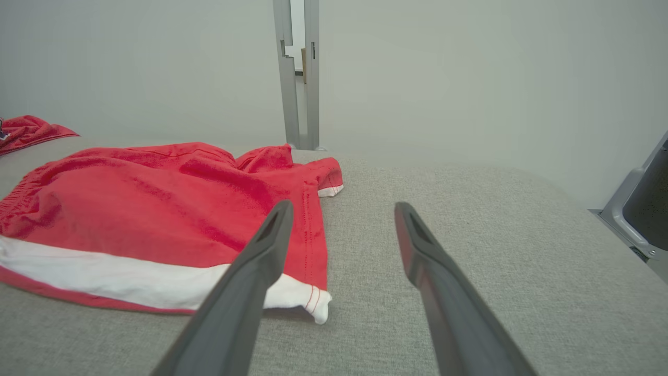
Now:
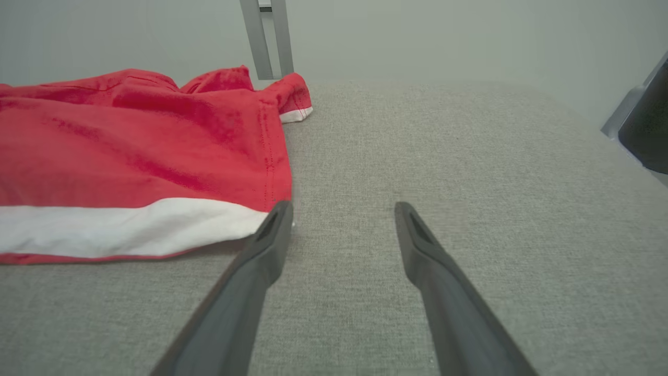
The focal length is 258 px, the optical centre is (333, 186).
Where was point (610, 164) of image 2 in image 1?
[605, 256]
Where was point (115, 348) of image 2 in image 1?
out of view
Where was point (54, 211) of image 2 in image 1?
[130, 266]
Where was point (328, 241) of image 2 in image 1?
[358, 313]
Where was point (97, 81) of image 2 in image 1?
[170, 149]
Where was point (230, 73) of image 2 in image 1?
[277, 150]
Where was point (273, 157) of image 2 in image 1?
[312, 231]
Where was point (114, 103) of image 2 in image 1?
[180, 169]
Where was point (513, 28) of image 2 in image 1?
[516, 114]
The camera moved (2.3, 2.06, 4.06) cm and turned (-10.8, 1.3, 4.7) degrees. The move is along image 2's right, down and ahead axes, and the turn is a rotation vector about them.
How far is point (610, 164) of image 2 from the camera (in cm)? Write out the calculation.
Match in image 1: (605, 256)
Lens distortion: too large to triangulate
Depth by eye ≈ 22.4 cm
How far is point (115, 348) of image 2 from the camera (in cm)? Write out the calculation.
Match in image 1: out of view, so can't triangulate
Depth by eye ≈ 12.5 cm
